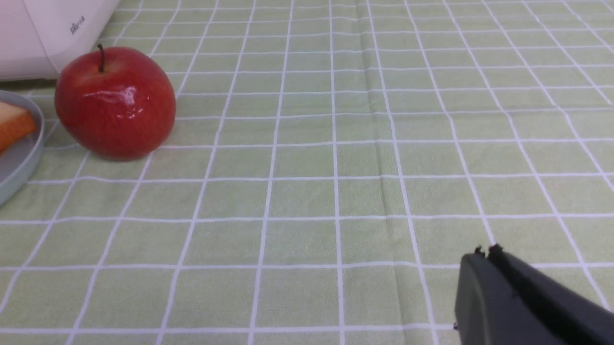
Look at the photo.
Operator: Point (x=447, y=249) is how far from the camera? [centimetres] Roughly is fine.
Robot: 27 centimetres.
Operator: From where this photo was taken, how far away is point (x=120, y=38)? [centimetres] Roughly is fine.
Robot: 50 centimetres.
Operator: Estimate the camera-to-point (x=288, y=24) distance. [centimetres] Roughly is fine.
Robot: 51 centimetres.
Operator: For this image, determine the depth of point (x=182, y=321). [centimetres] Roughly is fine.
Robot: 24 centimetres.
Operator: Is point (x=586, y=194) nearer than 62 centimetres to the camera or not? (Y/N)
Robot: Y.
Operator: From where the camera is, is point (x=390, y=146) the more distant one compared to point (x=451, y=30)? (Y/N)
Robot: N.
